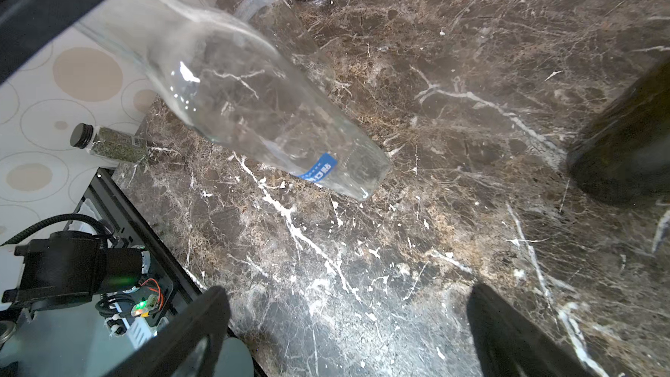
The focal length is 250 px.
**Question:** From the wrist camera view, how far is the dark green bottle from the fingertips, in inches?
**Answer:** 7.9 in

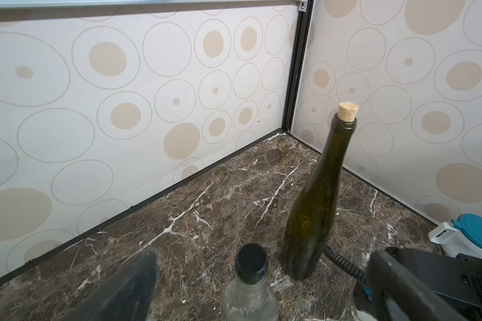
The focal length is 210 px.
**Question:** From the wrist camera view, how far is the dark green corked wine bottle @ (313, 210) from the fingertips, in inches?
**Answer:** 9.7 in

